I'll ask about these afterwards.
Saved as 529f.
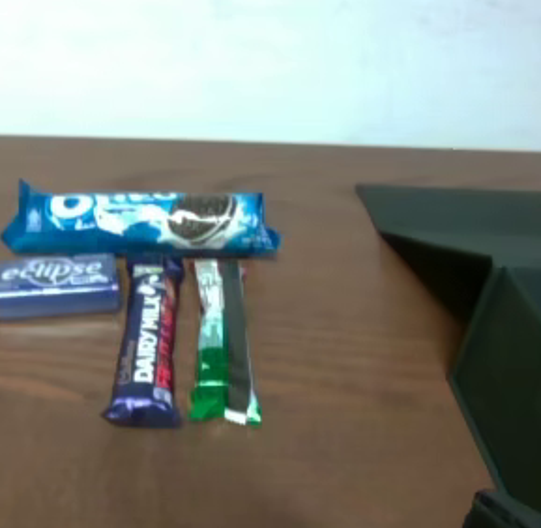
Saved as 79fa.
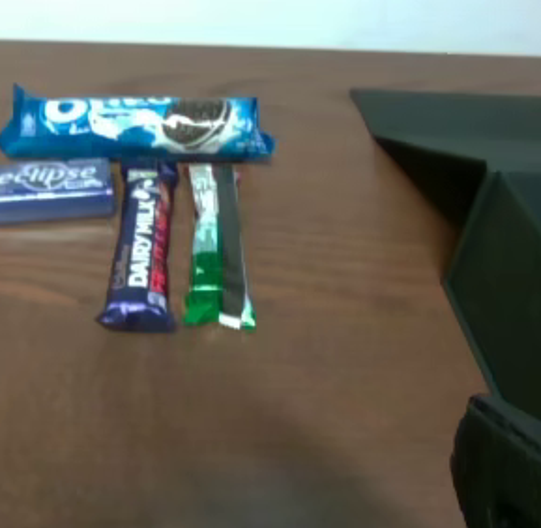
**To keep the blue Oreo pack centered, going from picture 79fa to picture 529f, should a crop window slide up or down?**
Down.

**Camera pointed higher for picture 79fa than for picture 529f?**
No.

